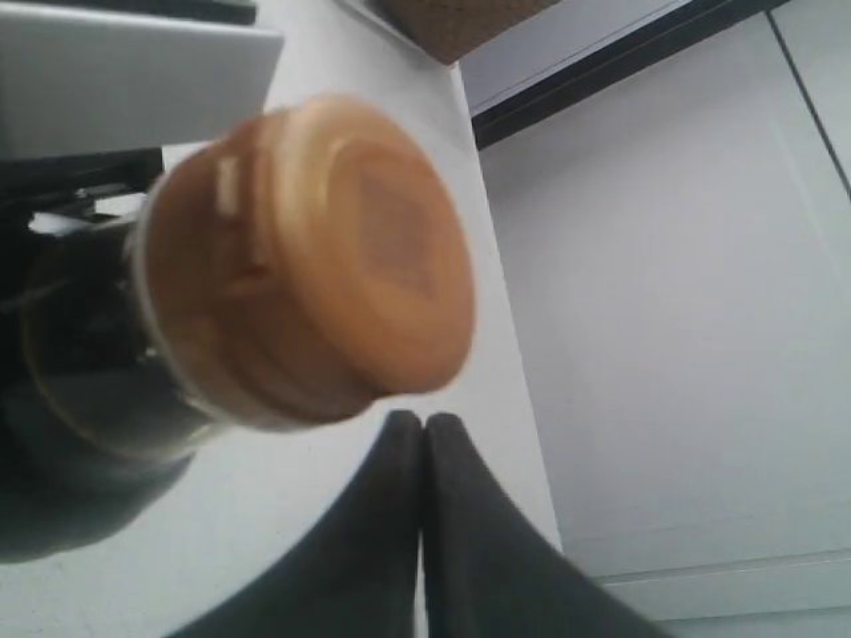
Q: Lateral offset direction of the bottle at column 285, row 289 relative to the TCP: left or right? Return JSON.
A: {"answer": "left"}
